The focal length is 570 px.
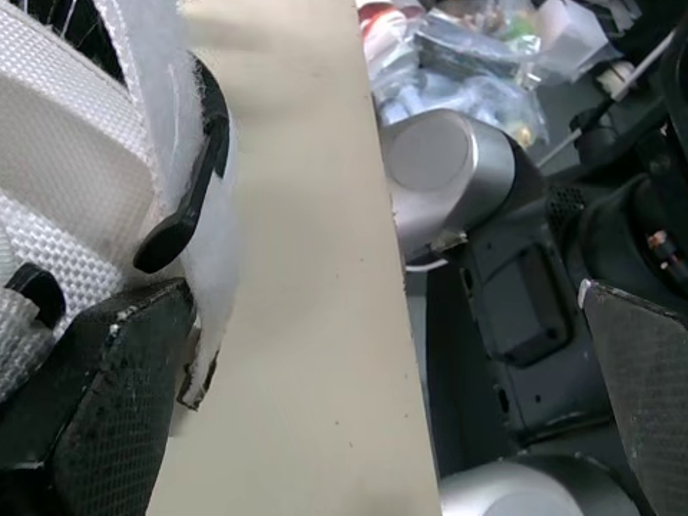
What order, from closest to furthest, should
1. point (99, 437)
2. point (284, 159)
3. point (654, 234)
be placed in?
point (99, 437) → point (284, 159) → point (654, 234)

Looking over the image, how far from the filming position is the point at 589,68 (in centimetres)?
129.4

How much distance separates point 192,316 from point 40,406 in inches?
1.39

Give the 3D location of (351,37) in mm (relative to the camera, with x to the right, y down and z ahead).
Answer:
(3, -76, 194)

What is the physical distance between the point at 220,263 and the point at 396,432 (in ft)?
0.20

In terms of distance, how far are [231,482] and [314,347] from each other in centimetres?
3.5

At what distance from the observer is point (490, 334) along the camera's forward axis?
1.059 ft

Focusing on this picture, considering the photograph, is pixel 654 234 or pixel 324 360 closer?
pixel 324 360

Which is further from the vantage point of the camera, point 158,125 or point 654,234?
point 654,234

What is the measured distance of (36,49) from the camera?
0.09 m

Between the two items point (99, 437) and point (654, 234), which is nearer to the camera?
point (99, 437)

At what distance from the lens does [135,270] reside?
87 mm

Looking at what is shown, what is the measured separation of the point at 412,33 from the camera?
1075 mm

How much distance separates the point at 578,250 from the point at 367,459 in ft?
0.68

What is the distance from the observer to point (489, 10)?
3.886 feet

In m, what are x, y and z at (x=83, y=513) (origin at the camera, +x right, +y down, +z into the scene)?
(-0.028, 0.028, 0.060)

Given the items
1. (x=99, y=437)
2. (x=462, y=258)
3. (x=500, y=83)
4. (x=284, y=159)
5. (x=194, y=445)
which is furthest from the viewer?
(x=500, y=83)

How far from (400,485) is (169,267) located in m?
0.07

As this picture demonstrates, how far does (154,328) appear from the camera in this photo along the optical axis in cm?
7.9

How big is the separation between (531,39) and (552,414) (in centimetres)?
105.2

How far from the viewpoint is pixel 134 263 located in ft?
0.28

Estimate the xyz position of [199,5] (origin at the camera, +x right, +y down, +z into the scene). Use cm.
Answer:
(-4.4, -7.8, 17.2)

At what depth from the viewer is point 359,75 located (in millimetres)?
186
